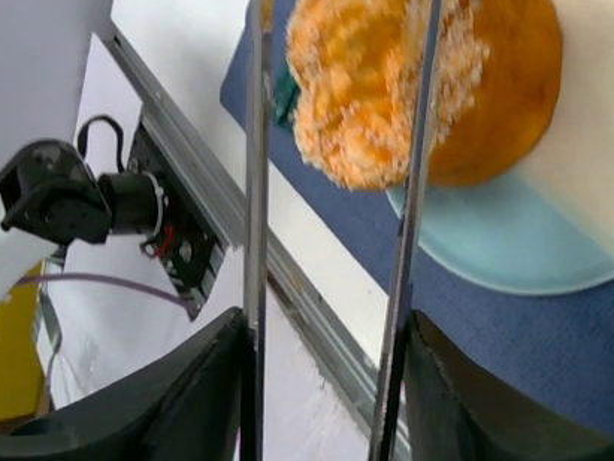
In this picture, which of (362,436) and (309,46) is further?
(362,436)

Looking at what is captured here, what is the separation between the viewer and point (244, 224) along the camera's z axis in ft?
1.685

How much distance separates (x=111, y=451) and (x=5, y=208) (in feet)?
1.729

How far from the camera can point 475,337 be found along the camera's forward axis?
311mm

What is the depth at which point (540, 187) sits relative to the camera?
0.275 m

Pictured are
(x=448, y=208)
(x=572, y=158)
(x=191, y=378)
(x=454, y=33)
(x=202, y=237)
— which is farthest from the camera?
(x=202, y=237)

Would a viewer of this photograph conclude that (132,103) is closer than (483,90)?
No

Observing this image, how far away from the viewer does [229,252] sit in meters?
0.532

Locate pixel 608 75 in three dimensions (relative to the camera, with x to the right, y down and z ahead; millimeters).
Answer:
(132, -68, 248)

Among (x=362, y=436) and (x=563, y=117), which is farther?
(x=362, y=436)

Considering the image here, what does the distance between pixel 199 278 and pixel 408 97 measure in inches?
15.05

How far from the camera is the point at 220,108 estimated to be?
538 millimetres

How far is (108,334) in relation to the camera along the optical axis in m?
0.795

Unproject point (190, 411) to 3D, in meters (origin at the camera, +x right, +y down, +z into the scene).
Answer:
(-0.018, 0.028, 0.089)

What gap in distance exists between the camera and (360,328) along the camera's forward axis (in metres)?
0.395

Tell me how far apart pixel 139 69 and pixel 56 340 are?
1.749ft

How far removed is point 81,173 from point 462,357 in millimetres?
496

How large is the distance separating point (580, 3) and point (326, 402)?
30.0cm

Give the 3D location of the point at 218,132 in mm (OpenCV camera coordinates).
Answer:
(-79, -89, 541)

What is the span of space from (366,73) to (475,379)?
200 mm

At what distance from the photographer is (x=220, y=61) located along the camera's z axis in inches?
21.11

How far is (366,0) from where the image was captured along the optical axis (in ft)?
0.856

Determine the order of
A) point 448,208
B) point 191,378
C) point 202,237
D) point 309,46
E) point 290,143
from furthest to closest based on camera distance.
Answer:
point 202,237
point 290,143
point 448,208
point 309,46
point 191,378
